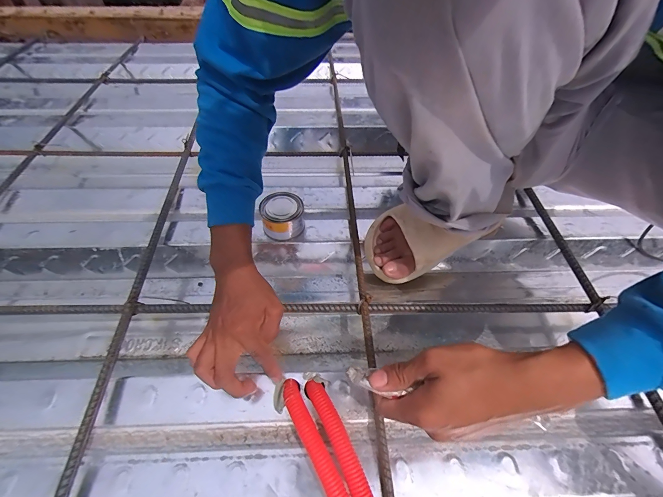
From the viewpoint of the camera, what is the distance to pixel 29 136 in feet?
2.466

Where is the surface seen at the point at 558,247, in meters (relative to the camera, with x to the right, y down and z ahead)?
(0.375, -0.002, 0.497)

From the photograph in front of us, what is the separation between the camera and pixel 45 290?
491 millimetres

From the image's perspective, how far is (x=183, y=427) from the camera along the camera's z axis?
342 mm

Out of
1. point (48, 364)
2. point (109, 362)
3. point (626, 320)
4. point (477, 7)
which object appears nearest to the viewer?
point (477, 7)

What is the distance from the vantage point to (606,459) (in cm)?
32.8

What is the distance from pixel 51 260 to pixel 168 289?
19.8 centimetres

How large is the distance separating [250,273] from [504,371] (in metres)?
0.267

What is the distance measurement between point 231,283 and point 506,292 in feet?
1.465

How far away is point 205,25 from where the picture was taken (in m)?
0.300

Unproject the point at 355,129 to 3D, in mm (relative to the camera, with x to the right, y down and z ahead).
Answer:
(55, -274, 691)

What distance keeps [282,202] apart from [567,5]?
406 mm

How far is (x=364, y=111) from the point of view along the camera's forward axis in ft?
2.385

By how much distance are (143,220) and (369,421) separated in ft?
1.580

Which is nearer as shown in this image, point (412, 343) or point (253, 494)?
point (253, 494)

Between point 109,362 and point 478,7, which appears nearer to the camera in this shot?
point 478,7

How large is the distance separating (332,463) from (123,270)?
0.439 m

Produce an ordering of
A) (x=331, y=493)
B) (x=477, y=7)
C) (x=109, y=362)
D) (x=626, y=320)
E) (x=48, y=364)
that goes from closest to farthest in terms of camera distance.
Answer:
1. (x=477, y=7)
2. (x=626, y=320)
3. (x=331, y=493)
4. (x=109, y=362)
5. (x=48, y=364)

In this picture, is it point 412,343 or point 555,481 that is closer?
point 555,481

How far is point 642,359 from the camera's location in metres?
0.200

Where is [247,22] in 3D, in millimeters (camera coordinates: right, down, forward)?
(-74, -200, 266)

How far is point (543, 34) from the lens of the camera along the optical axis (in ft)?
0.480

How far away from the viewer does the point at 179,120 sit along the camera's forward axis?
0.704 m
